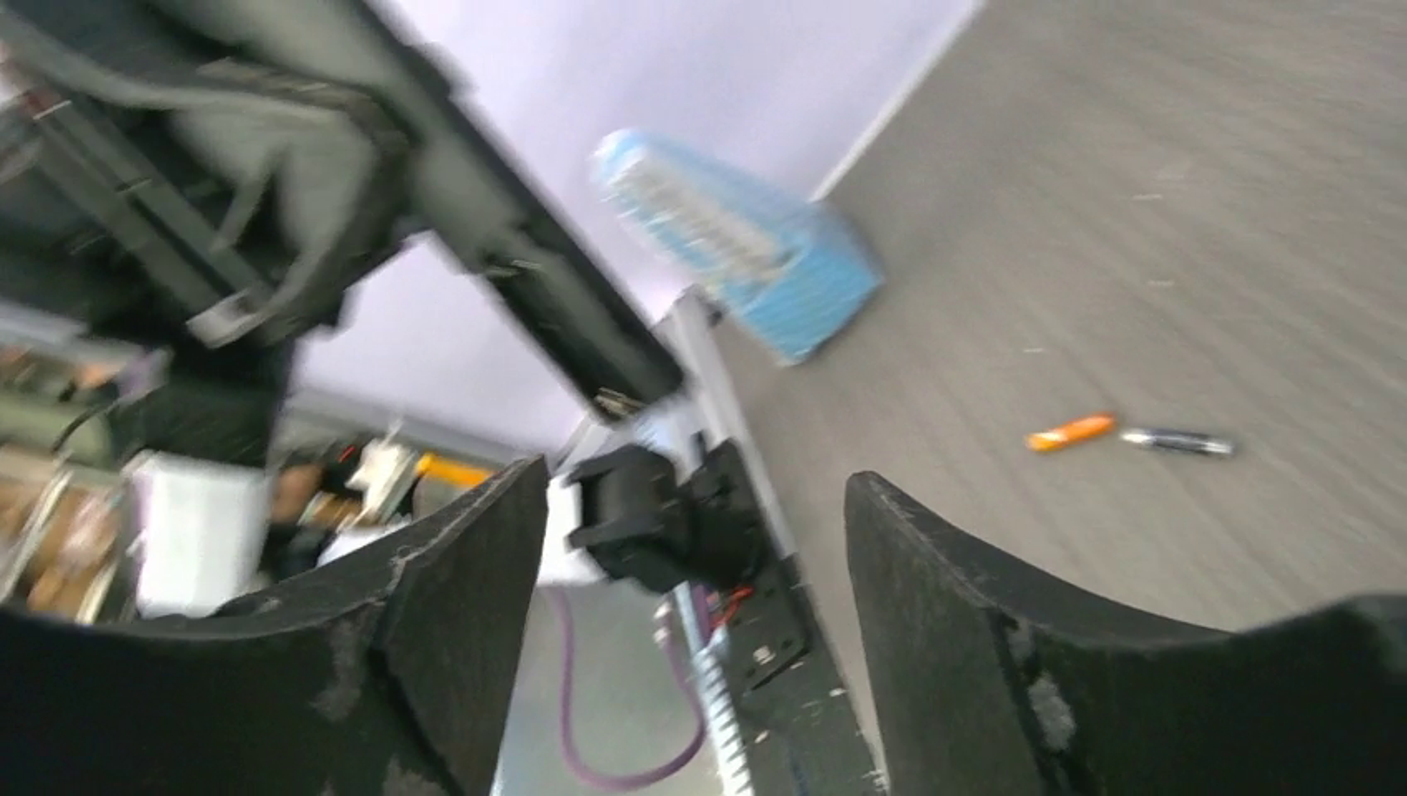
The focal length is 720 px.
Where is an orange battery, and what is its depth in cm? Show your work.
Location: (1082, 430)
Opposite edges: (1029, 447), (1115, 418)
Size in pixels = √((1115 - 1029)² + (447 - 418)²) = 91 px
Real size ≈ 4.6 cm
Depth = focal length × real size / size in pixels = 720 × 4.6 / 91 = 36.4 cm
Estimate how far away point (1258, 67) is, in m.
0.371
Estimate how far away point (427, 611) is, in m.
0.087
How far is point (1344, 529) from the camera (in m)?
0.286
